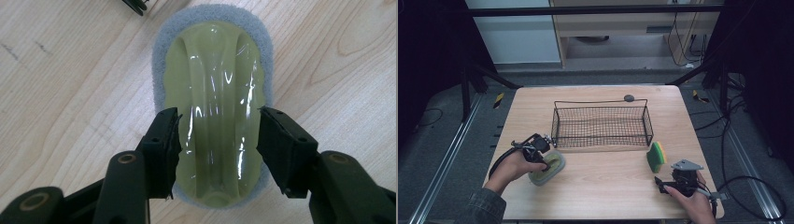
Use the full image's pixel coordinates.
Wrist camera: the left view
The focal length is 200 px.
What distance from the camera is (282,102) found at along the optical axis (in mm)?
150

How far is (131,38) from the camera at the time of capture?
0.496 feet

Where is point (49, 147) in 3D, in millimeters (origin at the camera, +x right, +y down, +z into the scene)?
(-123, 30, 167)

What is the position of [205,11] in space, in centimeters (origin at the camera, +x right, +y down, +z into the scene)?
(0.4, -6.1, 12.3)

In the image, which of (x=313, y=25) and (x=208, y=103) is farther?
(x=313, y=25)

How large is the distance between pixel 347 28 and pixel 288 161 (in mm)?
124

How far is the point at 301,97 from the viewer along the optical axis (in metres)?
0.148

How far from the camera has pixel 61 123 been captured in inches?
6.44

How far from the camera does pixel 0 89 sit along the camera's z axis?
0.533 ft

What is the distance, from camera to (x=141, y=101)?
157mm

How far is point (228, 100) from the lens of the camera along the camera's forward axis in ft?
0.308

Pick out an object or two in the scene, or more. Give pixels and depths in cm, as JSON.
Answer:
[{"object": "table", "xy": [70, 79], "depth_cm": 15.8}]

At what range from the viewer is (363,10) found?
0.138m

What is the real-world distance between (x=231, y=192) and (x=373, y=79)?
132 mm

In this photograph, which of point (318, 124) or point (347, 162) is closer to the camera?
point (347, 162)

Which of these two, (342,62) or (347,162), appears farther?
(342,62)

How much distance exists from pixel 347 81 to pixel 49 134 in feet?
0.766

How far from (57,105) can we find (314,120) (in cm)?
20.0
